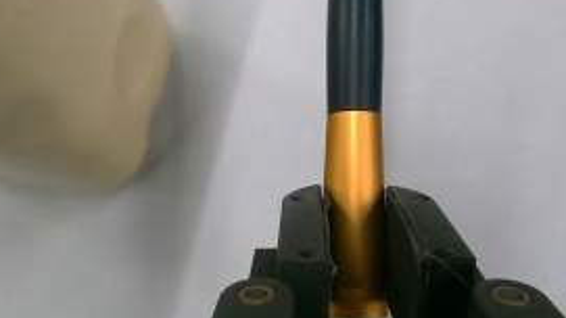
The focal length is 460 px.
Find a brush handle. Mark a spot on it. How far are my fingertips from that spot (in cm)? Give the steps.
Where the fingertips would meet: at (349, 230), depth ≈ 11.2 cm
Brush handle: at (366, 61), depth ≈ 8.9 cm
Ahead = object depth - fingertip depth = 8.9 - 11.2 = -2.3 cm
Right of the fingertips ≈ 0.1 cm
Down from the fingertips ≈ -3.4 cm
Total distance = √(ahead² + right² + down²) = √((-2.3)² + 0.1² + (-3.4)²) = 4.1 cm
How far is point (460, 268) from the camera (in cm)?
7.2
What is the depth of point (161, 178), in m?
0.190
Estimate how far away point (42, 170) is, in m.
0.135
